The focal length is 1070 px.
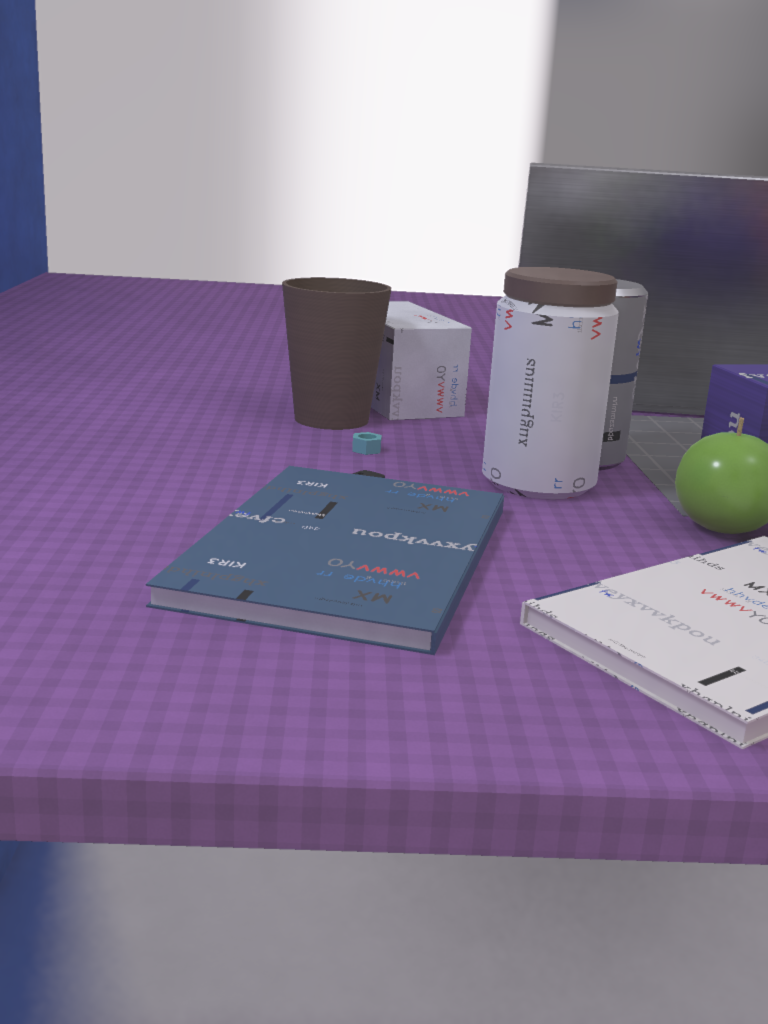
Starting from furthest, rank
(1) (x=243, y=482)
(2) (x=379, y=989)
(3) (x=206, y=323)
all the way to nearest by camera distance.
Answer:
1. (2) (x=379, y=989)
2. (3) (x=206, y=323)
3. (1) (x=243, y=482)

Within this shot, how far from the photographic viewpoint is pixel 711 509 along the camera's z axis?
23.64 inches

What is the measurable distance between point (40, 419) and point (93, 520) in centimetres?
21.7

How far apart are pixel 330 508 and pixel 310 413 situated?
0.21 m

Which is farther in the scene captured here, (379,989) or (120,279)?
(120,279)

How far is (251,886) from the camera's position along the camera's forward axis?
55.47 inches

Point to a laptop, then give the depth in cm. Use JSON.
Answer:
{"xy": [669, 253], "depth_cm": 81.6}

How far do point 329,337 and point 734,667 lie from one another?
0.41 meters

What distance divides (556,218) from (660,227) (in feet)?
0.26

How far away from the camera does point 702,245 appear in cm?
81.1

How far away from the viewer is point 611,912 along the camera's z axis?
140.0cm

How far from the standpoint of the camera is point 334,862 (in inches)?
57.64

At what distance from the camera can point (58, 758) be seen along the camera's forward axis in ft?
1.21

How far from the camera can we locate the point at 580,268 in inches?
32.56

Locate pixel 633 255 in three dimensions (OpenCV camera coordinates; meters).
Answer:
(0.190, -0.195, 0.819)

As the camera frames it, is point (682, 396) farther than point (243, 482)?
Yes

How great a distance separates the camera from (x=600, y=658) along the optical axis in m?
0.46

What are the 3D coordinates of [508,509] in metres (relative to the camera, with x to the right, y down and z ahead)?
(0.075, -0.002, 0.643)

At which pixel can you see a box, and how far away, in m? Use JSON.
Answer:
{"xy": [421, 365], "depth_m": 0.817}
